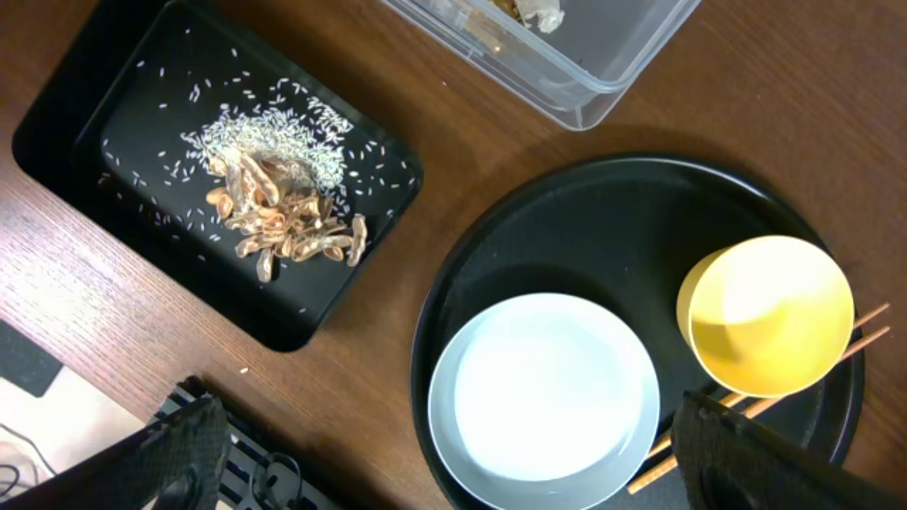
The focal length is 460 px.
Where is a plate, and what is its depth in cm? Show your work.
Position in the image: (546, 397)
Opposite edges: (427, 401), (659, 401)
Span in the image = 659 - 427 = 232 px
True span ≈ 18.8 cm
Depth = focal length * true span / span in the image = 460 * 18.8 / 232 = 37.3 cm
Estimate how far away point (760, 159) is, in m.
0.378
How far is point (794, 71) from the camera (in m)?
0.373
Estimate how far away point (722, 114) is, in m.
0.376
